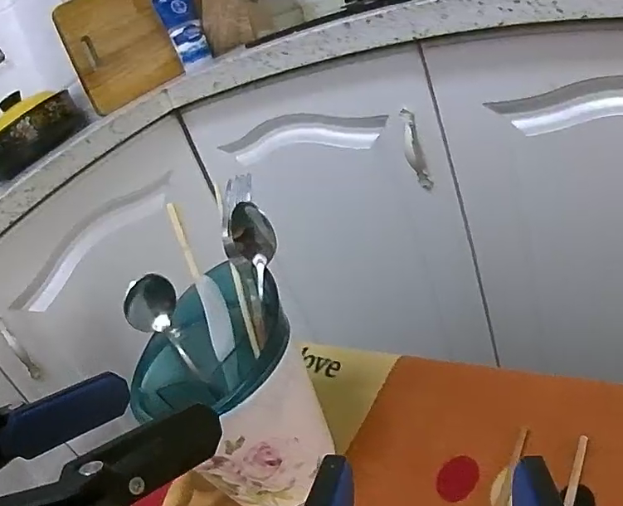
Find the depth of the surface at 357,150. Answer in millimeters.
Around 677mm
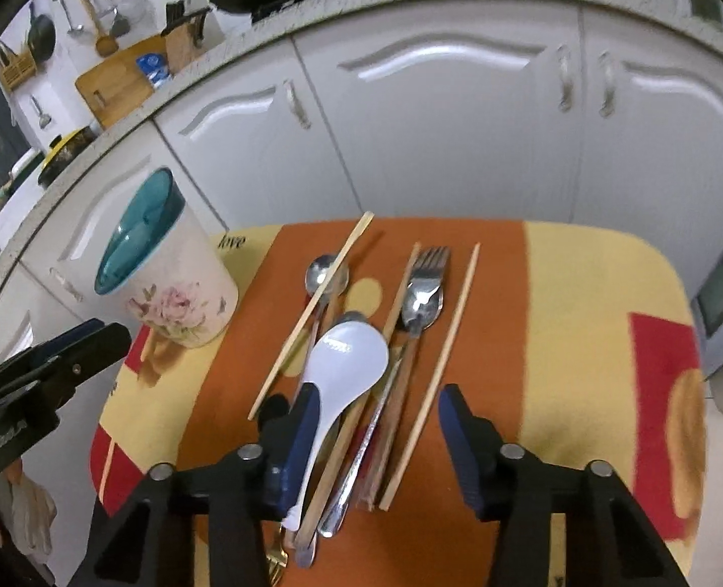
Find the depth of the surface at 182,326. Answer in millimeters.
Around 249mm
